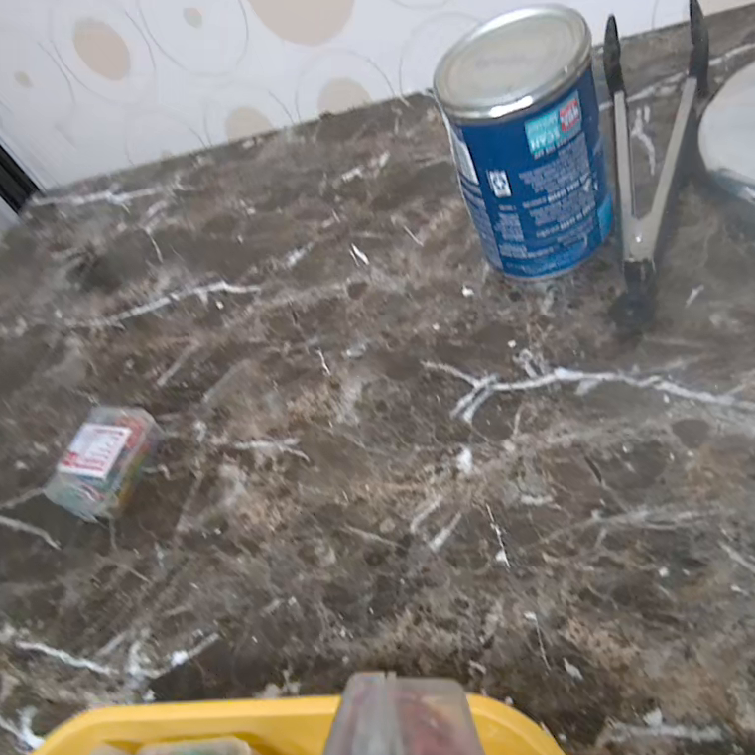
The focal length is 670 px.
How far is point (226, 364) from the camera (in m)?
0.48
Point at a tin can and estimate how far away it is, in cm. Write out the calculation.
Position in the image: (513, 86)
Edge pixels: (454, 154), (601, 134)
Size in pixels = sqrt((601 - 454)^2 + (154 - 134)^2) = 148 px
Real size: about 7.9 cm
Distance = focal length * real size / size in pixels = 670 * 7.9 / 148 = 35.8 cm
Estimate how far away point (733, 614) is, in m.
0.27
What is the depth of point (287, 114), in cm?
67.7
